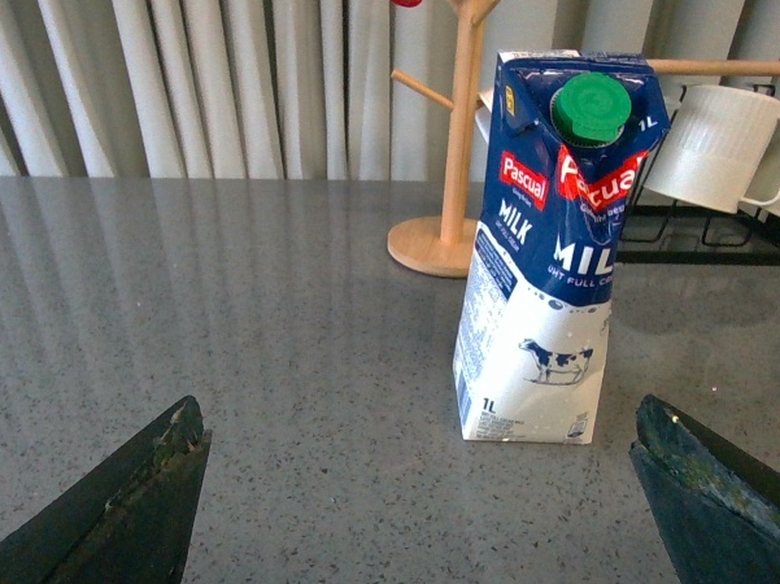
What is the depth gap between the gripper fingertips and the red mug, along the approach direction only? [m] No need to be exact. Number only. -> 0.41
Looking at the wrist camera feed, what's the up/down separation between the red mug and the gripper's pointing line? [m] No need to be exact. -> up 0.07
